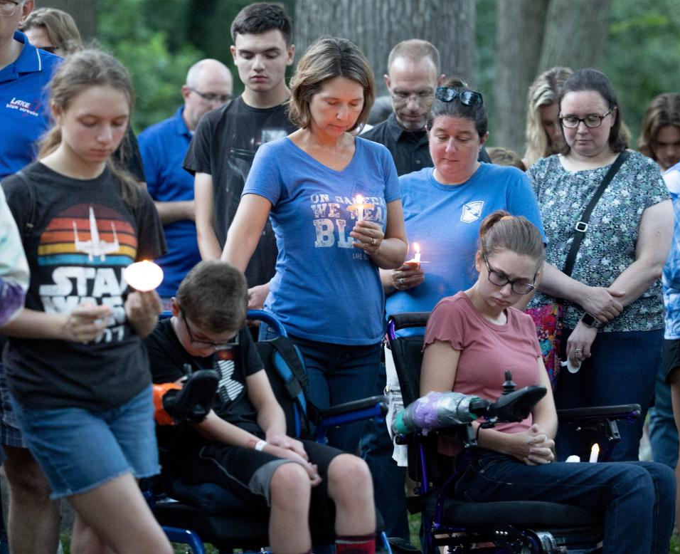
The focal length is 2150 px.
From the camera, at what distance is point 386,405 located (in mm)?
7750

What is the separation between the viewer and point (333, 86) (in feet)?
27.5

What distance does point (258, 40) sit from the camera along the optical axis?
10.0 metres

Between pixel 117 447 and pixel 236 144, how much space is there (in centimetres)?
383

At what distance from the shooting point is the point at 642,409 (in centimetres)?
948

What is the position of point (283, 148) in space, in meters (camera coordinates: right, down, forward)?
(-0.22, -0.50, 8.42)

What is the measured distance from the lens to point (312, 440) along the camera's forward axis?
8180mm

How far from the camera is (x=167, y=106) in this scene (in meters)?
40.3

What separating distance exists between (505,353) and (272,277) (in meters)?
1.62

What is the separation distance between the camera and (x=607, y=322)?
9656 millimetres

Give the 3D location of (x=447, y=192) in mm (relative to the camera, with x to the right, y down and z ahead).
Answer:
(475, -374, 9547)

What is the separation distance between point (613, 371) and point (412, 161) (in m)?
1.72

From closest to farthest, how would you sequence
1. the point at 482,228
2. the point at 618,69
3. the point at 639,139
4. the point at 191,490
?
1. the point at 191,490
2. the point at 482,228
3. the point at 639,139
4. the point at 618,69

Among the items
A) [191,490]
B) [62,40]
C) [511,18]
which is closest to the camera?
[191,490]

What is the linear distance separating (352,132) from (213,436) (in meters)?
1.90

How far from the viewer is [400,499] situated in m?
9.77

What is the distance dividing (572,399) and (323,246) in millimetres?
2069

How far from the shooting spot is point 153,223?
6.86 m

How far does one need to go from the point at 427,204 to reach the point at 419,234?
0.19 metres

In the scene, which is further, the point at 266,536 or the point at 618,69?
the point at 618,69

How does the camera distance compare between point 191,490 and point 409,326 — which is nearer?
point 191,490

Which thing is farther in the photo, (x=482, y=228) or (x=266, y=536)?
(x=482, y=228)

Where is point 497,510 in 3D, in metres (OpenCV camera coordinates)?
(0.57, 0.85, 7.78)
